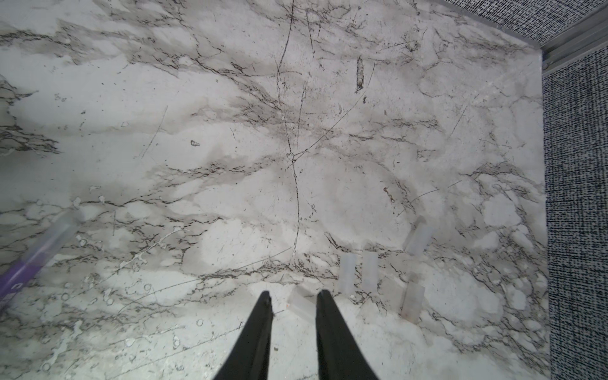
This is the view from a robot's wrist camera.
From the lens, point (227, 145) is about 8.5 inches away.
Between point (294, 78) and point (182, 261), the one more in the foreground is point (182, 261).
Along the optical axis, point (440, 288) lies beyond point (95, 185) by 1.9 inches.
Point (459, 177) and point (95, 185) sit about 15.3 inches from each other.
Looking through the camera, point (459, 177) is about 10.4 inches away.
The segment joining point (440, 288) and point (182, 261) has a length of 10.6 inches.
